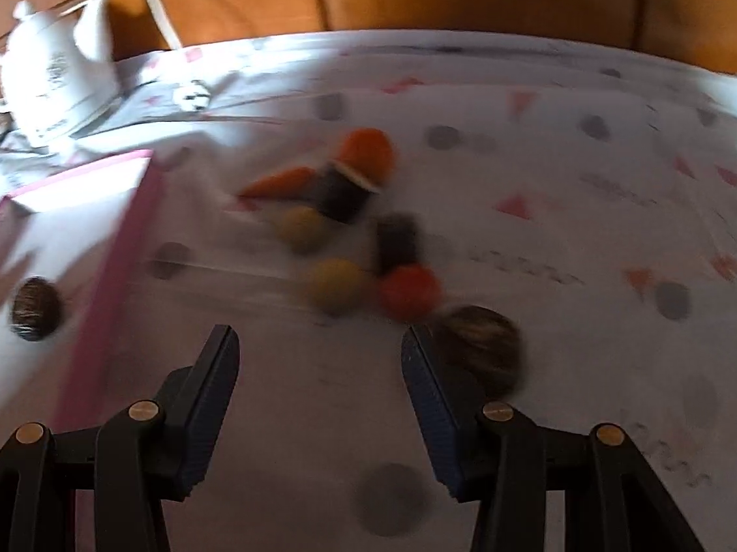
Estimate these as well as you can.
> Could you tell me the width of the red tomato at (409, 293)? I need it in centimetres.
3 centimeters.
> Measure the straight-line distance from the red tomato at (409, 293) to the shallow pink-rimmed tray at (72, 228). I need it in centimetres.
27 centimeters.
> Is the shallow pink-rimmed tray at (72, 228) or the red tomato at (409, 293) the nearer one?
The red tomato.
